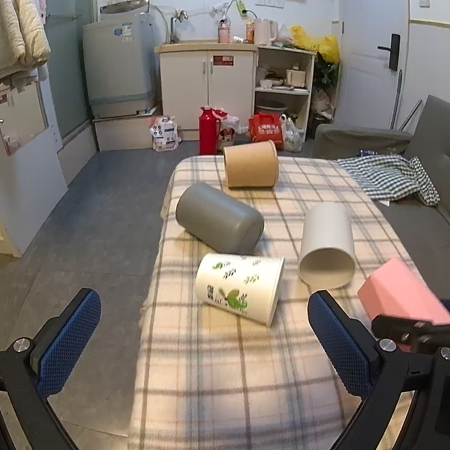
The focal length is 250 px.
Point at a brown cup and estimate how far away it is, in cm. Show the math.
Location: (249, 164)
Edge pixels: (224, 170), (278, 163)
Size in pixels = sqrt((278 - 224)**2 + (170 - 163)**2) = 54 px
Real size ~ 9.2 cm
Distance from the camera = focal length * real size / size in pixels = 250 * 9.2 / 54 = 42.6 cm
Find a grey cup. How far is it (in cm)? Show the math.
Location: (219, 216)
Edge pixels: (179, 200), (258, 242)
Size in pixels = sqrt((258 - 179)**2 + (242 - 200)**2) = 89 px
Real size ~ 11.5 cm
Distance from the camera = focal length * real size / size in pixels = 250 * 11.5 / 89 = 32.3 cm
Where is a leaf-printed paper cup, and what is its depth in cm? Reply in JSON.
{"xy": [240, 287], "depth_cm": 22.7}
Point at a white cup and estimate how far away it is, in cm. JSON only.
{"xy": [327, 244], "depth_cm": 24.9}
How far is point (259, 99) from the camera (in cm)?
189.2
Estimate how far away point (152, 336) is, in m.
0.240
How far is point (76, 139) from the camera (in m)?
1.583
